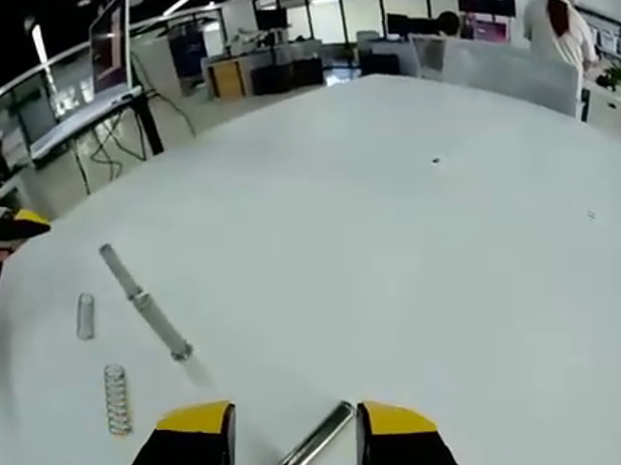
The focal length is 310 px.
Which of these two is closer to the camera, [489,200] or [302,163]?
[489,200]

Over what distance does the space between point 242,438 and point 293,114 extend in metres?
0.628

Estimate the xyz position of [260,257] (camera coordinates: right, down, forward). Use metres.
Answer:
(-0.043, 0.021, 0.265)

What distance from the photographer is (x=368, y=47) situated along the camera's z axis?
13.006ft

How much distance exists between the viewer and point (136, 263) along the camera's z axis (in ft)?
0.939

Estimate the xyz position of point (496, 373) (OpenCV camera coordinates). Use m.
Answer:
(0.116, 0.081, 0.149)

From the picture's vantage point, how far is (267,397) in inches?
6.32

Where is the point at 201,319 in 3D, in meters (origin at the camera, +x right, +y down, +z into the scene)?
(-0.081, 0.065, 0.215)

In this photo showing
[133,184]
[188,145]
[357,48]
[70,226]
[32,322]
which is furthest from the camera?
[357,48]

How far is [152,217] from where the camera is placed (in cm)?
36.0

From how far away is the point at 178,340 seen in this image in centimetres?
17.9

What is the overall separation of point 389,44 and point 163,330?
14.966ft

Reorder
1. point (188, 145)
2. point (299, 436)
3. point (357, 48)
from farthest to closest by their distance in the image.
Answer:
point (357, 48)
point (188, 145)
point (299, 436)

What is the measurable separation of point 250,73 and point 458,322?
16.016ft

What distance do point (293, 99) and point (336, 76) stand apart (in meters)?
4.214

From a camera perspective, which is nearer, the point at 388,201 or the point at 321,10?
the point at 388,201

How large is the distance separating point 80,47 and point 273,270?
5.476 meters

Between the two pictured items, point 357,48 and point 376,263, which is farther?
point 357,48

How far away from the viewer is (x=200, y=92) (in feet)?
14.748

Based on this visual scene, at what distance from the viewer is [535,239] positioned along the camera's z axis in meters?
0.238

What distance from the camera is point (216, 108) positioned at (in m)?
3.998

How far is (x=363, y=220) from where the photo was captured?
289mm

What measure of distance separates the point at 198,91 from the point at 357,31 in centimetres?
281.9
